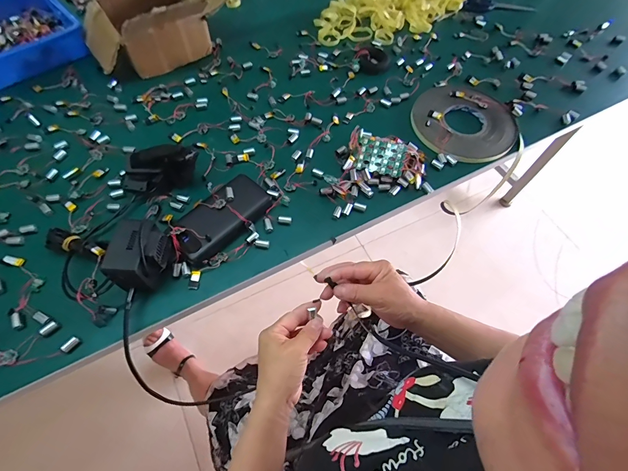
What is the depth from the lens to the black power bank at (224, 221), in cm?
51.3
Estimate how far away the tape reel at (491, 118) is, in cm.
63.9
